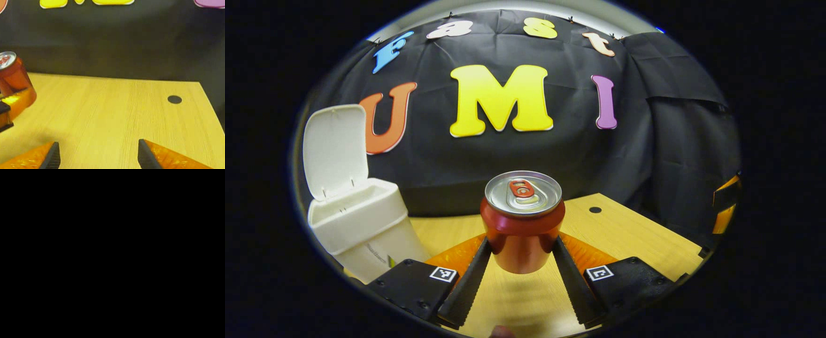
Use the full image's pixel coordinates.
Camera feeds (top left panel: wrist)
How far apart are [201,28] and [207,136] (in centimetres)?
41.6

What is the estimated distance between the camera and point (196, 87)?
26.97 inches

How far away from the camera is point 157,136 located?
46.5cm

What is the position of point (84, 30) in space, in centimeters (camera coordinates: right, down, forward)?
(-10.4, -22.6, 61.6)

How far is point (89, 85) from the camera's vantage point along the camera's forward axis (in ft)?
2.317

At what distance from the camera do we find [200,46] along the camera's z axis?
0.592 m

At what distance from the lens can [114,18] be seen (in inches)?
22.50

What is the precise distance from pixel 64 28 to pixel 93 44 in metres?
0.133

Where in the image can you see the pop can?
(12, 77)

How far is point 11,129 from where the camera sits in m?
0.464

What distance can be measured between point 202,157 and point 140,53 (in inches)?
18.25

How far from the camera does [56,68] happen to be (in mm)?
741

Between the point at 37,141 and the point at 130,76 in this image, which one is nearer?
the point at 37,141

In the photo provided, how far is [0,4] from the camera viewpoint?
22.54 inches

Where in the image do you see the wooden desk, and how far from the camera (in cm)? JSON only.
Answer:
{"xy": [120, 133], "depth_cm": 48.1}

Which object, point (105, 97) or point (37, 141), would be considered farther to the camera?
point (105, 97)

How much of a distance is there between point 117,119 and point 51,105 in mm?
237

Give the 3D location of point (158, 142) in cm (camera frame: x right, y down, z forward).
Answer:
(12.7, 18.1, 44.9)

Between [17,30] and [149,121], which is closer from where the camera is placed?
[149,121]
